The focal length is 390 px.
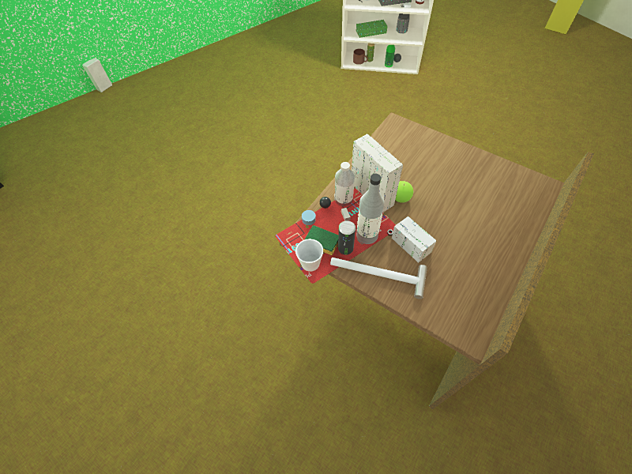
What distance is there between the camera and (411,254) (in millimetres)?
1299

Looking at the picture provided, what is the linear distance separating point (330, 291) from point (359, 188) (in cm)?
72.8

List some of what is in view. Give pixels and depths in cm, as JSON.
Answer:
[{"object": "hammer", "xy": [388, 274], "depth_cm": 124.7}, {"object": "bottle", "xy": [344, 185], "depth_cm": 133.1}, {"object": "box", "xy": [413, 238], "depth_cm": 125.8}, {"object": "cylinder", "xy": [308, 217], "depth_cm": 137.7}]

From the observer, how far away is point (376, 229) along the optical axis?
1273 millimetres

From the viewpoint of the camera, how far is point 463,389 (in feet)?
5.675

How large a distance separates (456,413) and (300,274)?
970mm

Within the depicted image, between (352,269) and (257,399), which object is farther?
(257,399)

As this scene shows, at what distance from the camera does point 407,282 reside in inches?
49.02

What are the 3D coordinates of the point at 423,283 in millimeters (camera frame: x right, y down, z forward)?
(341, 146, 1227)

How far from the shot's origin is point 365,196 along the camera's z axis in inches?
46.20

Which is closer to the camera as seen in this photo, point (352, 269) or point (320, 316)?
point (352, 269)

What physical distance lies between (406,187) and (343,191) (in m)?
0.227

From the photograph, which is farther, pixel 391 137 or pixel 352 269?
pixel 391 137

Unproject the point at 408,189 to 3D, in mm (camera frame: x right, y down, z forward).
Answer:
(327, -170, 1378)

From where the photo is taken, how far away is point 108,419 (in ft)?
5.602

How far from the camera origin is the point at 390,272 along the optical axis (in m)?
1.249

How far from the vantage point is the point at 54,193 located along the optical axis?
242.1 centimetres

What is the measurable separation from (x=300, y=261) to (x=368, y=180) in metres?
0.383
